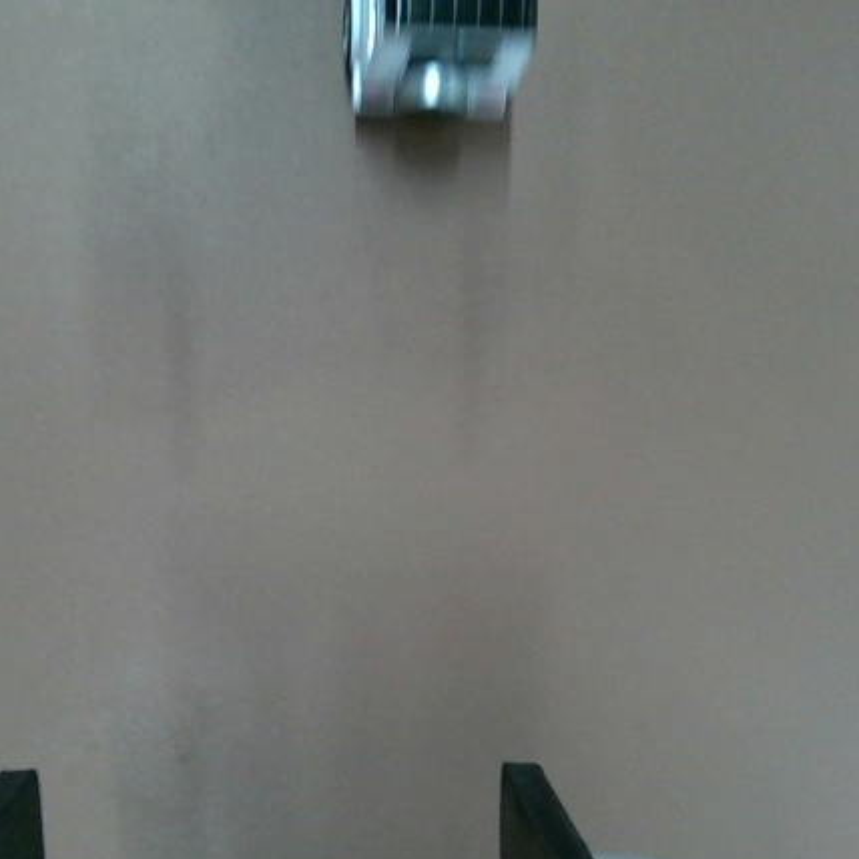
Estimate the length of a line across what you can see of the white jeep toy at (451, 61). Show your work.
Real size ≈ 5.4 cm
Opposite edges: (346, 61), (528, 61)
Size in the image = 528 − 346 = 182 px
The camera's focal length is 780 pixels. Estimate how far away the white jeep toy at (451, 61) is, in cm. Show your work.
Depth = focal length × real size / size in the image = 780 × 5.4 / 182 = 23.1 cm
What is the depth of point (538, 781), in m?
0.139
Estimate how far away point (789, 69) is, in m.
0.267
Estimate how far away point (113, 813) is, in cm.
28.3
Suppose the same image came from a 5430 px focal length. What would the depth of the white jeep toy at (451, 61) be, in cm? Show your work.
Depth = focal length × real size / size in the image = 5430 × 5.4 / 182 = 161.1 cm
